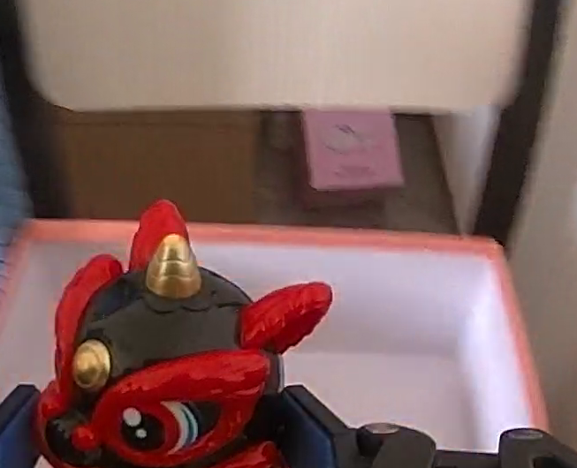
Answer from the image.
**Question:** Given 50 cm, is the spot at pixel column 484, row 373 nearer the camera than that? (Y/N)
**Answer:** Y

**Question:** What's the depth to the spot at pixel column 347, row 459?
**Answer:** About 10 cm

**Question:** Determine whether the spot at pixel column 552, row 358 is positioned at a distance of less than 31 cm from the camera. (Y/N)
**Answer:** N

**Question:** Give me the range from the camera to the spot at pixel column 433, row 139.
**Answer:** About 124 cm

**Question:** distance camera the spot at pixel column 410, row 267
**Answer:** About 44 cm

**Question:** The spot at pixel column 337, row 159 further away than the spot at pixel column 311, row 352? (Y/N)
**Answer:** Y

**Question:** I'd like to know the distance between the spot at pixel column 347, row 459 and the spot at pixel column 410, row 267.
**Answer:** About 35 cm

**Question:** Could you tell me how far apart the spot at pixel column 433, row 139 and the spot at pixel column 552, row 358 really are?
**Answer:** About 73 cm

